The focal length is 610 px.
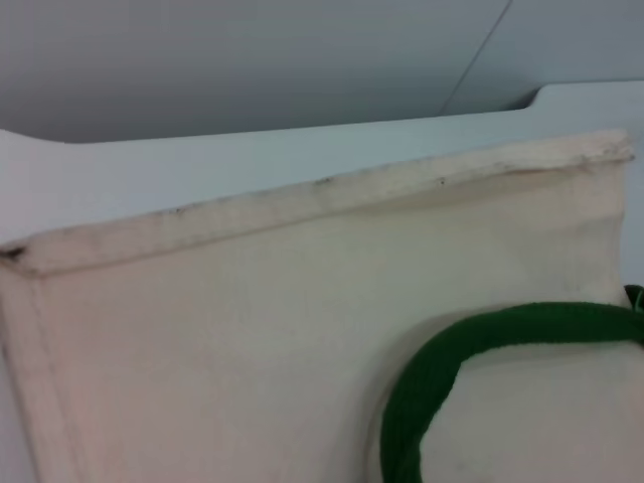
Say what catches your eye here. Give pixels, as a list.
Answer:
- green handle (433, 373)

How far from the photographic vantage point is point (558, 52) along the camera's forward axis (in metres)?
0.421

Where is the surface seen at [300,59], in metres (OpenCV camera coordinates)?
(-0.008, -0.101, 0.338)

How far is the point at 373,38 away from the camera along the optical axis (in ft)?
1.130

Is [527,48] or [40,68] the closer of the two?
[40,68]

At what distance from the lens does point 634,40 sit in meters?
0.449

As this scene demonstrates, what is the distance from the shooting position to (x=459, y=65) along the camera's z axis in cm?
39.4

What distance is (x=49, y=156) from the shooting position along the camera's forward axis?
0.949ft

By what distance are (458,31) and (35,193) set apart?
0.248m

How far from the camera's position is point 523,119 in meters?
0.418

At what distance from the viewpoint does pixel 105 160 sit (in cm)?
29.4

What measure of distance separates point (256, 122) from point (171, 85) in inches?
2.54

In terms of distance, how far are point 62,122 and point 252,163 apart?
100mm

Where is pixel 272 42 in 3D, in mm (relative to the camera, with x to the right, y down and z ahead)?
(-22, -105, 320)

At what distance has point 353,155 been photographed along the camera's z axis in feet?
1.127

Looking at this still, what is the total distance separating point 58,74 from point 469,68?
24.8 cm

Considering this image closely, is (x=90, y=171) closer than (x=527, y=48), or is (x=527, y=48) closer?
(x=90, y=171)
